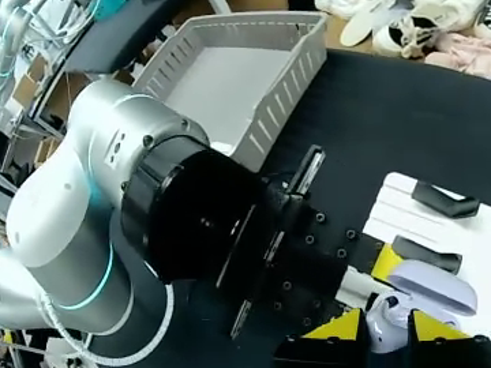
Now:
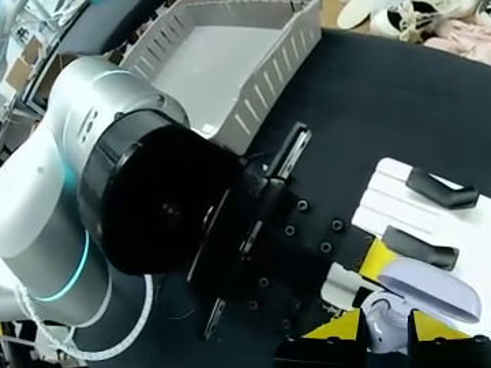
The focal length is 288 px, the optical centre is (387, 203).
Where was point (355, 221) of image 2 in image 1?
[366, 230]
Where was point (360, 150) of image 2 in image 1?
[369, 166]
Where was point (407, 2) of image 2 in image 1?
[407, 17]
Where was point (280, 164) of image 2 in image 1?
[298, 181]
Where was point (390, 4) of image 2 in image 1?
[391, 20]
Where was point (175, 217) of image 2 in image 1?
[211, 229]
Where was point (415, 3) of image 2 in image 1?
[415, 19]
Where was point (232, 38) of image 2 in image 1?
[241, 60]
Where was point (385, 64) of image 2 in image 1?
[389, 83]
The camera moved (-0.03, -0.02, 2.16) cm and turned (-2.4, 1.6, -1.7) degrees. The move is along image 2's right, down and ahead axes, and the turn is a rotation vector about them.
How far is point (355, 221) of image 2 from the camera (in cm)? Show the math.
In image 1: (366, 230)
Lens distortion: small
Without the rotation = (366, 230) rotated by (2.4, -1.6, 1.7) degrees = (357, 217)
Disparity in y = 217 - 221 = -4 px, too small to triangulate
Depth by eye ~ 28.6 cm
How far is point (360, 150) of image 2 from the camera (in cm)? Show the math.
In image 1: (369, 166)
Lens distortion: small
Without the rotation = (369, 166) rotated by (2.4, -1.6, 1.7) degrees = (362, 153)
Disparity in y = 153 - 150 = 3 px, too small to triangulate
Depth by eye ~ 31.5 cm
